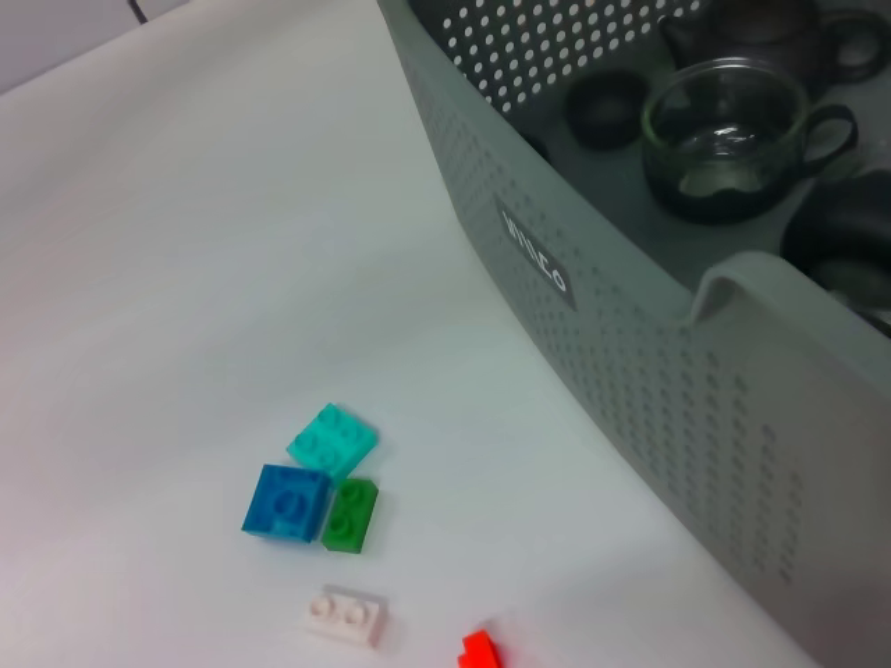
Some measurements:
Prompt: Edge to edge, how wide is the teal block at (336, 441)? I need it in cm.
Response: 3.1 cm

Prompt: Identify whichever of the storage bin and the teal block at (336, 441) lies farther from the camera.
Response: the teal block

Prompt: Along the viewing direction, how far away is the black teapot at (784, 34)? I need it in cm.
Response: 43.1 cm

